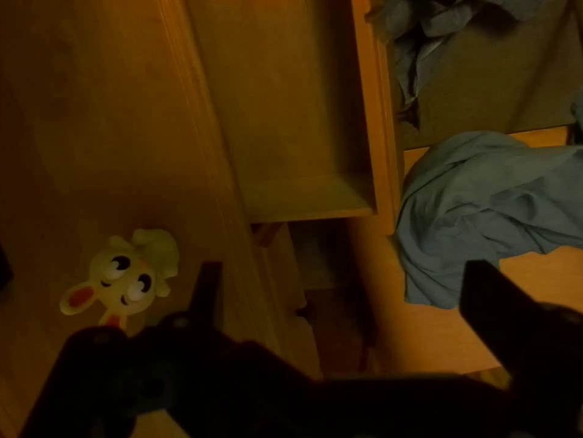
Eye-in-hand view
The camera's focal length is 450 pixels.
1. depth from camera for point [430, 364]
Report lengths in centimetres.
Close to 84.6cm.
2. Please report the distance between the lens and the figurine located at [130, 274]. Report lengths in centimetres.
34.2cm, roughly.
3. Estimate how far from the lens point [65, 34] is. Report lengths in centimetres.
Looks like 36.1cm.
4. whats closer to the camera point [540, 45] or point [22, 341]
It's point [22, 341].
